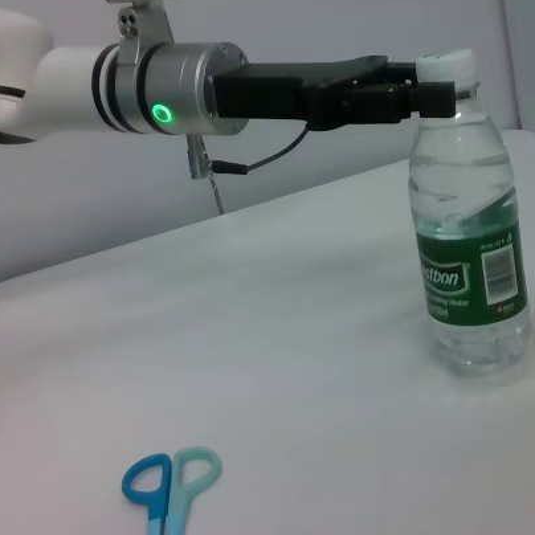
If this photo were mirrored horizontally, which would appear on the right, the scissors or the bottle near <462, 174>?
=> The scissors
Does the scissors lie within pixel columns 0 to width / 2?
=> Yes
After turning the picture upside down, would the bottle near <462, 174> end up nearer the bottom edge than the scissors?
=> Yes
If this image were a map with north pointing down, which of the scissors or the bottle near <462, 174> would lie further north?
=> The scissors
